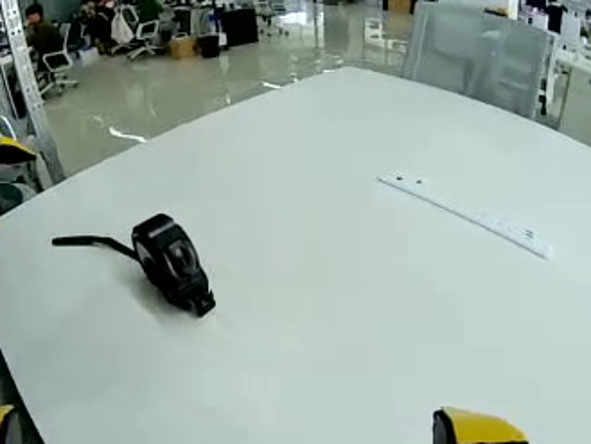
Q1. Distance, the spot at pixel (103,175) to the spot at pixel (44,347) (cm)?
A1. approx. 38 centimeters

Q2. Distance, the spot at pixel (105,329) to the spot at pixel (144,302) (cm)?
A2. approx. 6 centimeters

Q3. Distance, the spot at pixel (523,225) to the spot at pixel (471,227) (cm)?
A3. approx. 10 centimeters

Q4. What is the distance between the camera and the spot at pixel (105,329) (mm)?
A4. approx. 363 millimeters

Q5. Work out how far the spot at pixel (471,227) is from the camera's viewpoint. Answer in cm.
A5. approx. 52 centimeters

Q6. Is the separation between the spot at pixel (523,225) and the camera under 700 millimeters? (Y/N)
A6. Y

